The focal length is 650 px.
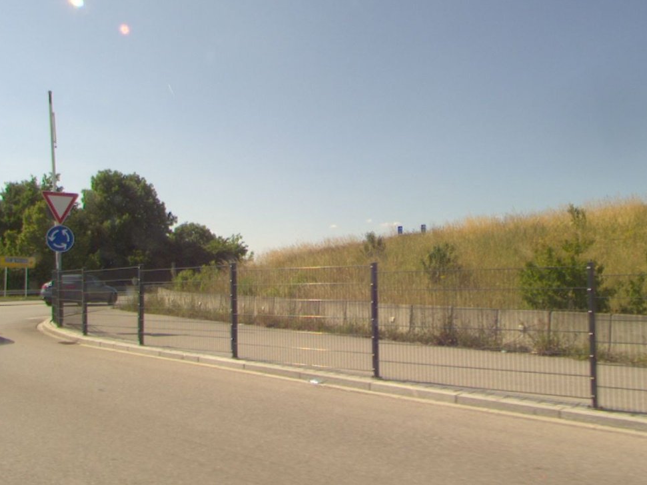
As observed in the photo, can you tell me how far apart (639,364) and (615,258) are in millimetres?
6875

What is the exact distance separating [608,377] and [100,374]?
667 cm

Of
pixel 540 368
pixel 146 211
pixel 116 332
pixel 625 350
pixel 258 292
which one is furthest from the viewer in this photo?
pixel 146 211

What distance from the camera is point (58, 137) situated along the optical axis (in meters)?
17.3

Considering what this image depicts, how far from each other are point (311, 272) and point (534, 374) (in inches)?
580

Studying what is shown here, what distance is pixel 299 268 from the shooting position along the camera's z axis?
2305cm

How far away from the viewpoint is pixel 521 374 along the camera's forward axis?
8.86 metres

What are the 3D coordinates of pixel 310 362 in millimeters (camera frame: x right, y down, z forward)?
(-188, 1712, 9662)

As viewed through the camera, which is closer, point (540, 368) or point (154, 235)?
point (540, 368)

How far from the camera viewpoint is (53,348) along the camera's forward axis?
11.3 m

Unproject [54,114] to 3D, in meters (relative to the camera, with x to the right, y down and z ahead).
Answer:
(-7.10, -3.23, 17.38)

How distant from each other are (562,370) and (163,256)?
64565mm

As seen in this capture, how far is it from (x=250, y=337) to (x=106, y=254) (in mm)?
59390

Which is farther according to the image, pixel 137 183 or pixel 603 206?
pixel 137 183

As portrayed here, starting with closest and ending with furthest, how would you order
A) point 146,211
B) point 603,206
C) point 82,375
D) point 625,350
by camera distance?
1. point 82,375
2. point 625,350
3. point 603,206
4. point 146,211

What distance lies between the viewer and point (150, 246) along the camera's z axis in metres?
70.6

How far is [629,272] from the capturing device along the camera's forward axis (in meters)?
15.6

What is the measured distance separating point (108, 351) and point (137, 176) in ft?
229

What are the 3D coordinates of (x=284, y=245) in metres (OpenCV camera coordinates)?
(-1.80, 0.13, 30.78)

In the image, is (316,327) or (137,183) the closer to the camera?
(316,327)

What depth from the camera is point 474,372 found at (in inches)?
353

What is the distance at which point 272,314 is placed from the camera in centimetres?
1686

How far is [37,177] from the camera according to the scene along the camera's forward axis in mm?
69037
